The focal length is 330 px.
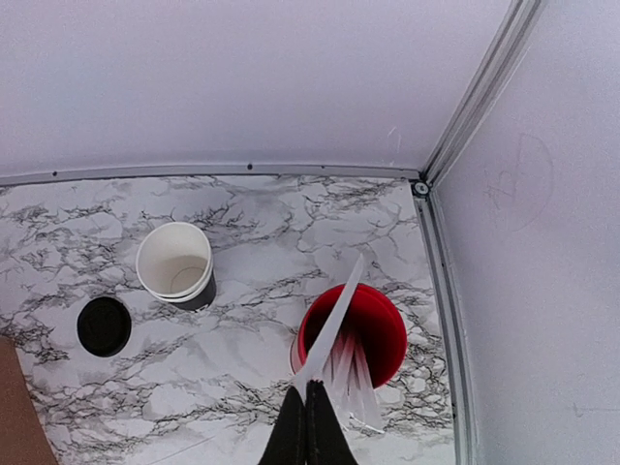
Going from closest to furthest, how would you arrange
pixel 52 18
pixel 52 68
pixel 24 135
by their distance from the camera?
pixel 52 18, pixel 52 68, pixel 24 135

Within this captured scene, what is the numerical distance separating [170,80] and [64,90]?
18.1 cm

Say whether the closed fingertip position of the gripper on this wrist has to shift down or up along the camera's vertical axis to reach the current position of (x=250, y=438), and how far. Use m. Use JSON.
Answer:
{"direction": "down", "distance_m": 0.215}

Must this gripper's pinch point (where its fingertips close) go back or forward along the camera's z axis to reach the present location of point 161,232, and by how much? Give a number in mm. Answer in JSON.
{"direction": "forward", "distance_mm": 272}

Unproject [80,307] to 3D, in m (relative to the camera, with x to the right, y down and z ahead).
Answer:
(-0.337, 0.119, 0.424)

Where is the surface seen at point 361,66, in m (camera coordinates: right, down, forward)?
(0.082, -0.224, 0.418)

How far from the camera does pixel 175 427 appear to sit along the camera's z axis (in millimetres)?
364

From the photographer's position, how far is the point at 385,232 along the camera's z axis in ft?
1.75

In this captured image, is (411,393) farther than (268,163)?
No

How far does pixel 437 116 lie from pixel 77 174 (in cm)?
66.3

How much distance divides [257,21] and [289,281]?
0.35 meters

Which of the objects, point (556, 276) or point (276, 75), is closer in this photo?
point (556, 276)

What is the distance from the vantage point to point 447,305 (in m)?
0.50

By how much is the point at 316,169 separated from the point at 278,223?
130 mm

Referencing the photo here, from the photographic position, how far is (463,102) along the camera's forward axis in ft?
1.51

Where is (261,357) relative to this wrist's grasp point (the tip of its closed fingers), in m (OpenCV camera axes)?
(-0.056, 0.119, 0.329)

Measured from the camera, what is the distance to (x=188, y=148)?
0.55 meters

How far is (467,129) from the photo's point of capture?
48.7 cm

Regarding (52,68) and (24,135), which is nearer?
(52,68)

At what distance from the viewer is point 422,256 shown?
517 mm

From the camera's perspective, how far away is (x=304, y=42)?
1.256ft

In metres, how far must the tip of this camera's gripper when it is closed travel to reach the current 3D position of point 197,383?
0.37

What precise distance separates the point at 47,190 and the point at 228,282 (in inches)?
16.38

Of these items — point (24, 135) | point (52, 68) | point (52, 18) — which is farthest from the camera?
point (24, 135)

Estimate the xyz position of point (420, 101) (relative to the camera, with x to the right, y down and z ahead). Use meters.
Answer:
(0.185, -0.199, 0.472)

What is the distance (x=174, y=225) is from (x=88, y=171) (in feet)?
1.08

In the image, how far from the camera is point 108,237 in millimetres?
484
